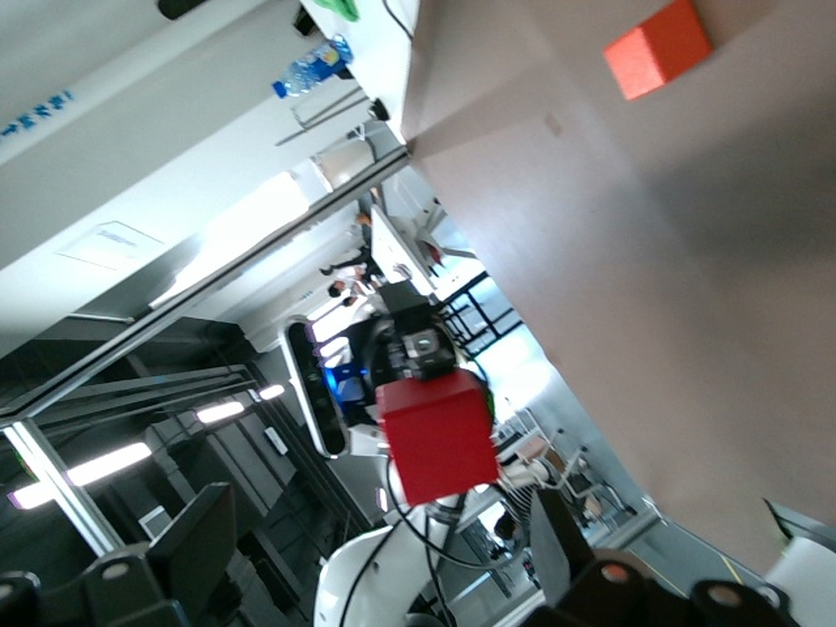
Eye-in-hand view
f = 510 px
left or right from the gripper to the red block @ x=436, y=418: right
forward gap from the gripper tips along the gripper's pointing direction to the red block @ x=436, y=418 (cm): 11.9
